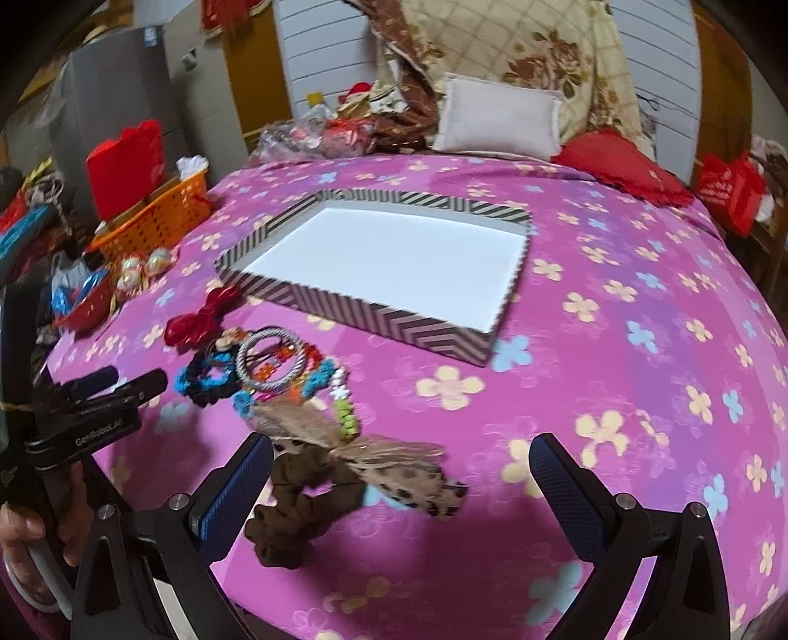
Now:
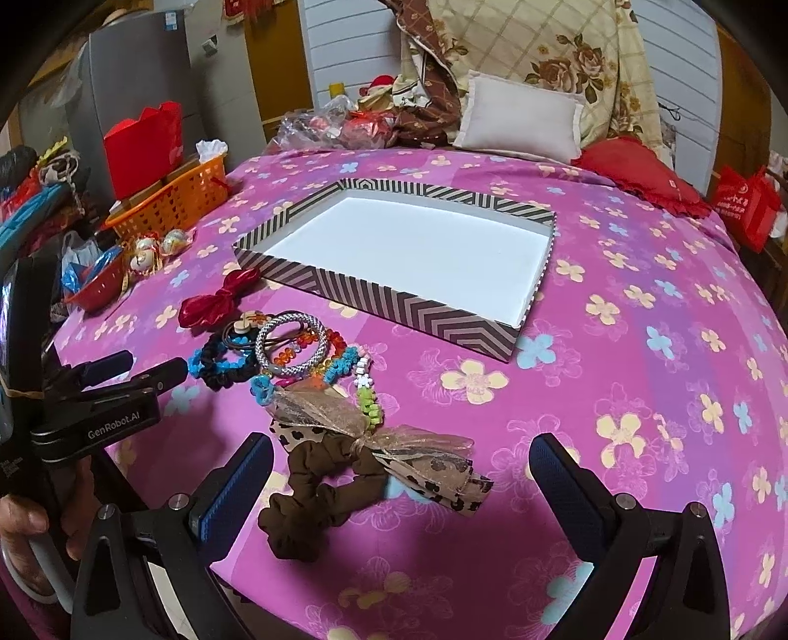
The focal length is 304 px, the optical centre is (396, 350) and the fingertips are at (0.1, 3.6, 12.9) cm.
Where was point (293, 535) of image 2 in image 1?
[277, 544]
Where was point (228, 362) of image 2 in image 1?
[212, 379]
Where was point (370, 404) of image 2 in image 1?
[346, 414]
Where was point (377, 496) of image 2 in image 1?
[356, 504]
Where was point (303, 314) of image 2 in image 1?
[282, 328]
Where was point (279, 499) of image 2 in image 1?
[263, 510]
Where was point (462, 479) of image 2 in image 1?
[433, 486]
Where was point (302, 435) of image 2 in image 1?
[282, 447]
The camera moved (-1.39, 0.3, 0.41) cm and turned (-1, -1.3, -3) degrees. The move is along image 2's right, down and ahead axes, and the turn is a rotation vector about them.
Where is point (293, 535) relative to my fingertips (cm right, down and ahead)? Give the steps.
Same point in image 1: (277, 544)
Lens distortion: too large to triangulate
Depth: about 13.0 cm
Right of the camera: about -5.3 cm
Down from the camera: about 9.6 cm
Offset = (right, down, depth) - fingertips = (-5.3, 9.6, 13.0) - (0.1, 3.6, 12.9) = (-5.4, 6.0, 0.1) cm
Between the fingers? no
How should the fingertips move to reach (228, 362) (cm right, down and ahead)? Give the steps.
Same point in image 1: (212, 379)
Lens distortion: too large to triangulate
Depth: about 23.3 cm
Right of the camera: about -14.5 cm
Down from the camera: about 1.0 cm
Offset = (right, down, depth) - fingertips = (-14.5, 1.0, 23.3) - (0.1, 3.6, 12.9) = (-14.6, -2.6, 10.4) cm
Between the fingers? no
